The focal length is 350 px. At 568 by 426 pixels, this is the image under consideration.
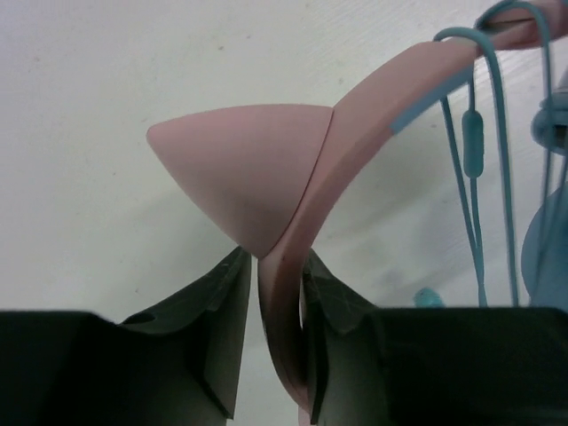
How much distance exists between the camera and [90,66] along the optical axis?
29.8cm

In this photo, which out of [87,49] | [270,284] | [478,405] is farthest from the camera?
[87,49]

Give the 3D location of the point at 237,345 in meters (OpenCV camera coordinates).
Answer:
(-0.018, 0.046, 0.125)

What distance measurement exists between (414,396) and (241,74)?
0.961 ft

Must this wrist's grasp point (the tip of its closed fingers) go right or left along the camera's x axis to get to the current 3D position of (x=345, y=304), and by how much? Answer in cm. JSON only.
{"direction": "right", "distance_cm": 2.0}

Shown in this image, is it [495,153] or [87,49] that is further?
[87,49]

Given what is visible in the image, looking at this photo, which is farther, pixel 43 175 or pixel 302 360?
pixel 43 175

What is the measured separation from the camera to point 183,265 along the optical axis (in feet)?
1.07

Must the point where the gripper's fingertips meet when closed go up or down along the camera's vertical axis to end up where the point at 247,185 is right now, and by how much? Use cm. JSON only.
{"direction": "up", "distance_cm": 2.5}

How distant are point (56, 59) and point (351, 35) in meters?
0.25

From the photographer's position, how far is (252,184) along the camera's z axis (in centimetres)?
9.6

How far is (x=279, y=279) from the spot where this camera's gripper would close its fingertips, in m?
0.04

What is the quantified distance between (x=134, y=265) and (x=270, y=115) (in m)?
0.28

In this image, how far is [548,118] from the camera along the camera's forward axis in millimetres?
109

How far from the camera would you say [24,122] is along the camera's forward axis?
0.32 metres

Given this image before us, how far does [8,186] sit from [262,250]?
34.3 centimetres

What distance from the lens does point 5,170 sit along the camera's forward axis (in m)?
0.33

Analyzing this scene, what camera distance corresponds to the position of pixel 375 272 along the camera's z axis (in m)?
0.31

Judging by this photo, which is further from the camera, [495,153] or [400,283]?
[400,283]

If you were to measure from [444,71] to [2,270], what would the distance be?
1.417 feet

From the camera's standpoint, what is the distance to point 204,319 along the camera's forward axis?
0.257ft

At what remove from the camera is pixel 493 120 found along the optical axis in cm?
27.1

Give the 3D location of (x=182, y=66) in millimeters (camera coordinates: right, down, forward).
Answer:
(-87, -127, 289)

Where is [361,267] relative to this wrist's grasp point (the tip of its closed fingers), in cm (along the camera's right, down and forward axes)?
(7.2, 2.8, 15.7)

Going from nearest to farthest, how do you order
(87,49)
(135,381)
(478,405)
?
1. (478,405)
2. (135,381)
3. (87,49)

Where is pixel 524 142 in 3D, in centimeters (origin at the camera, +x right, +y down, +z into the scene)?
(18.8, -6.0, 27.1)

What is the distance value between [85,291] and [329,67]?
1.024 feet
